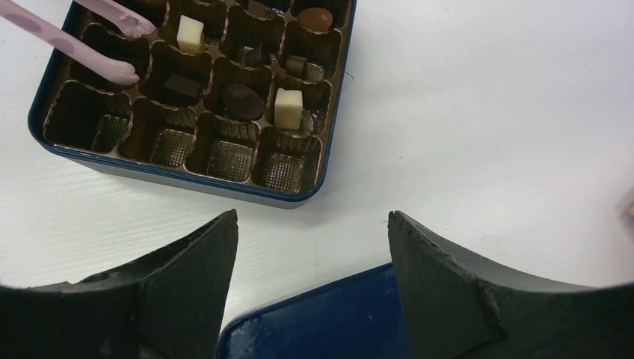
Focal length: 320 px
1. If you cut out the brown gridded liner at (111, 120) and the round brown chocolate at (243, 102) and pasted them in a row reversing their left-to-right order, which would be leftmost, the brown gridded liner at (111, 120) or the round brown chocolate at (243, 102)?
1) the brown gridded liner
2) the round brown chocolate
2
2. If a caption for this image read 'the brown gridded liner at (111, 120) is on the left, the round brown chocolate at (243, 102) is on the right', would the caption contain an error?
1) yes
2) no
2
